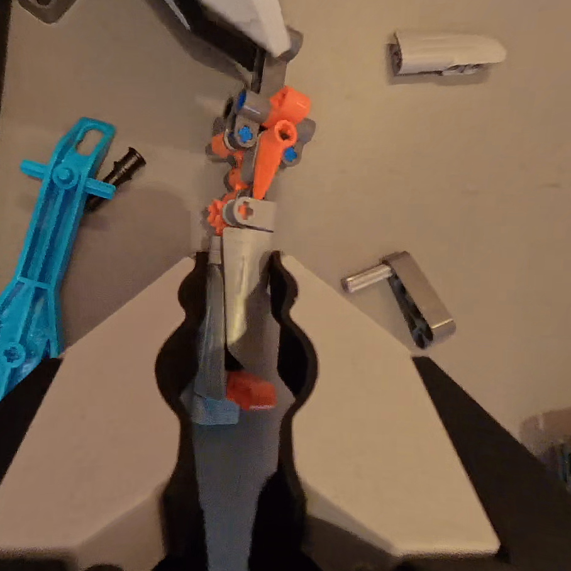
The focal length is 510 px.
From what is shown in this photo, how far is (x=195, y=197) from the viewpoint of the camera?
0.17 m

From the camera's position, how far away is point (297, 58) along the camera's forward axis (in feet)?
0.60

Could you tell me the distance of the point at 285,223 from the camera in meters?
0.17

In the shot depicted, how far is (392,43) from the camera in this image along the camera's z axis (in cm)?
19.0

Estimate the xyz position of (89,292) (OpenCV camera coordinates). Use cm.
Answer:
(-6.3, 0.2, 15.5)

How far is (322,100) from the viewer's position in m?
0.18

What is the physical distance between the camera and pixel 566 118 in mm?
200

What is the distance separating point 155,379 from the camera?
8.6 centimetres

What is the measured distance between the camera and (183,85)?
172mm

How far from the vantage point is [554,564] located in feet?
0.21
